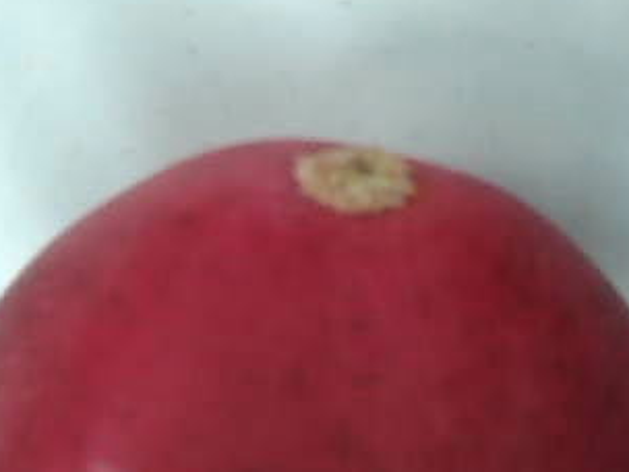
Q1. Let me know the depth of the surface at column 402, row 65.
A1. 12.6 centimetres.

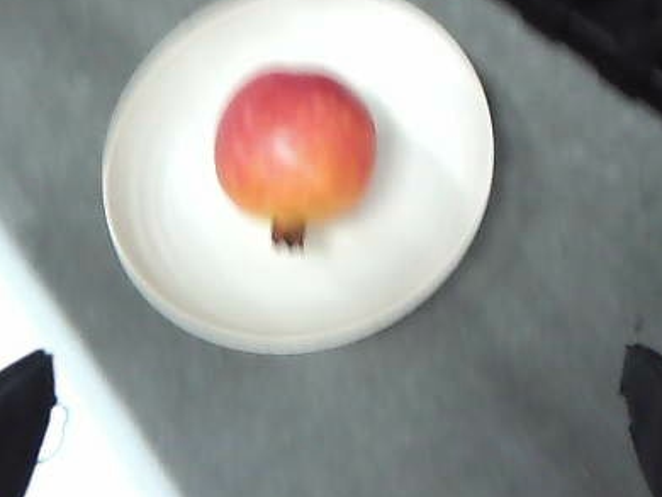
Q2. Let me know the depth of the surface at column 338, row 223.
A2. 39.4 centimetres.

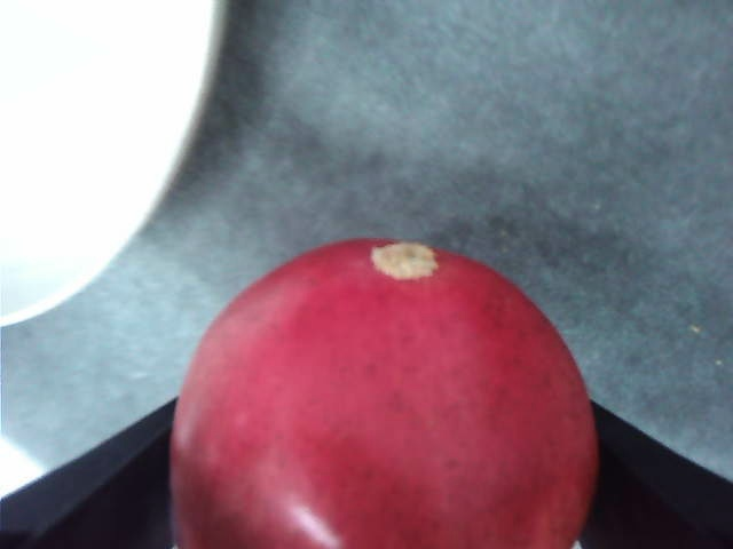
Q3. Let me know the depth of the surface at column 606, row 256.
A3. 12.0 centimetres.

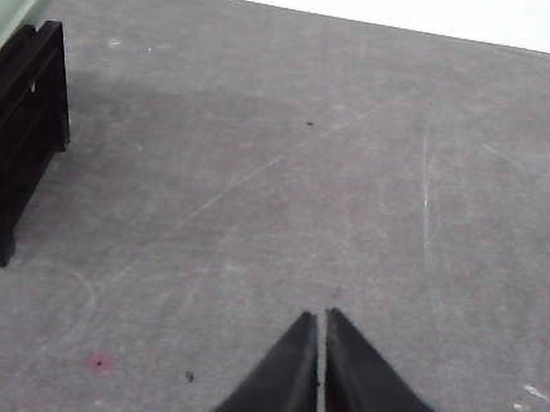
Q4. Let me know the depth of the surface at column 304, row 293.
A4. 29.7 centimetres.

